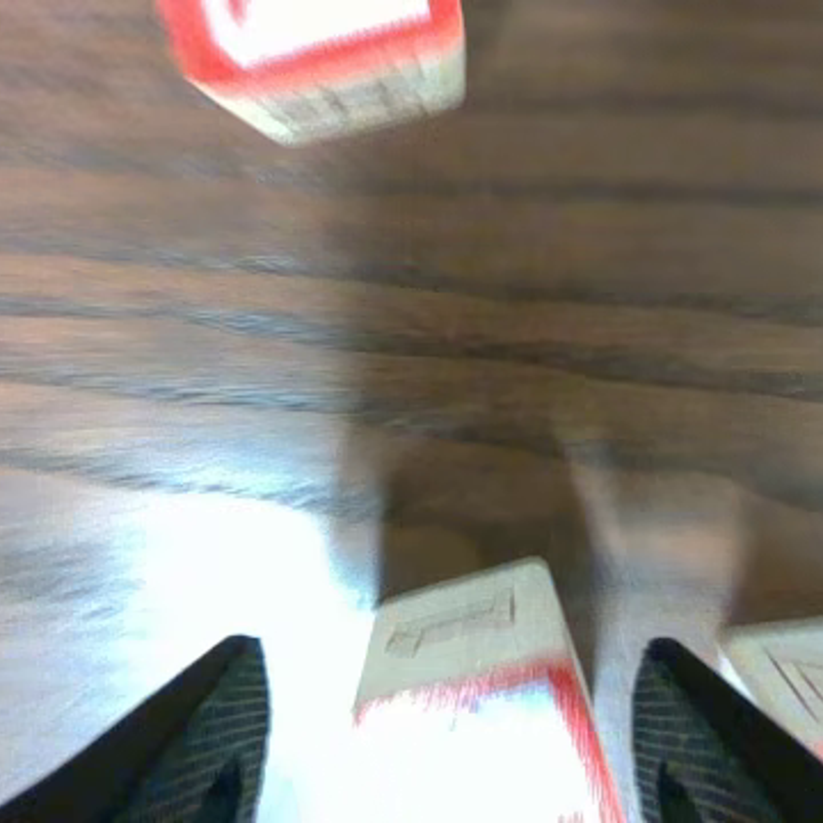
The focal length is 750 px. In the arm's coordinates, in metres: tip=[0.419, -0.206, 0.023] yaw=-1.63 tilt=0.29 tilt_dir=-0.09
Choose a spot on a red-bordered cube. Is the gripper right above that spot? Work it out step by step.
Red-bordered cube: at (474, 686)
Going straight down, the gripper lands at: (437, 674)
Gap right in the image ≈ 0.004 m
Gap up in the image ≈ 0.000 m
Image right, in the arm's axes = (cos(yaw), sin(yaw)) = (cos(-1.63), sin(-1.63)) = (-0.059, -0.998)
Image up, in the arm's axes = (-sin(yaw), cos(yaw)) = (0.998, -0.059)
Move = gap right × image right + gap up × image up = 0.004 × (-0.059, -0.998) + 0.000 × (0.998, -0.059) = (0.000, -0.004) m
New position = tip + move = (0.419, -0.206) + (0.000, -0.004) = (0.419, -0.210) m
Distance to move = √(0.000² + (-0.004)²) = 0.004 m
Lined up (within 0.02 m)? 0.004 < 0.02, so yes
